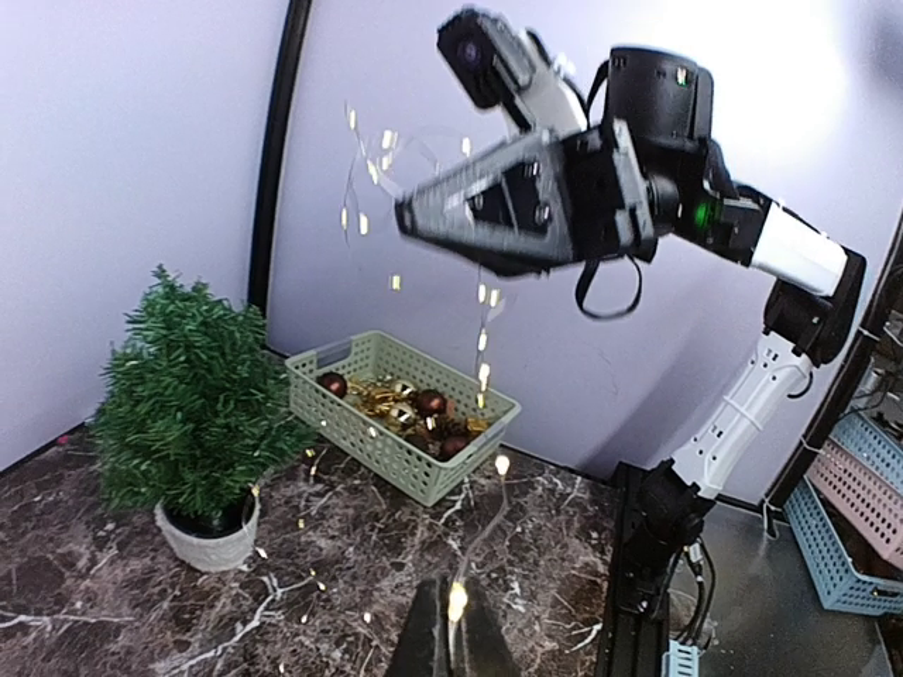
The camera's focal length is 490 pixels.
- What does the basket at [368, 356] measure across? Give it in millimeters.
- Around 304 mm across.
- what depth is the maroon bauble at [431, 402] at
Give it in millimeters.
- Depth: 744 mm.
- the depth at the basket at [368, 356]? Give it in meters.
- That's 0.823 m.
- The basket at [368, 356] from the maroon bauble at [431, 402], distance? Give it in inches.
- About 5.9 in, straight-line.
